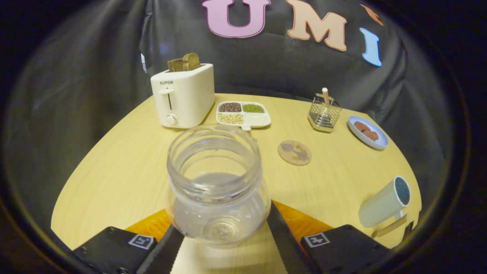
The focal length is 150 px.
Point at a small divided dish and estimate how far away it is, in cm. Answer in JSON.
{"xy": [255, 120], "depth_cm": 39.8}
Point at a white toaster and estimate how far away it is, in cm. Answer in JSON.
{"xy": [181, 88], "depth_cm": 28.6}
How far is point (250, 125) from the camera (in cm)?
37.8
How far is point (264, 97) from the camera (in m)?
0.546
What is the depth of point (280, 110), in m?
0.474
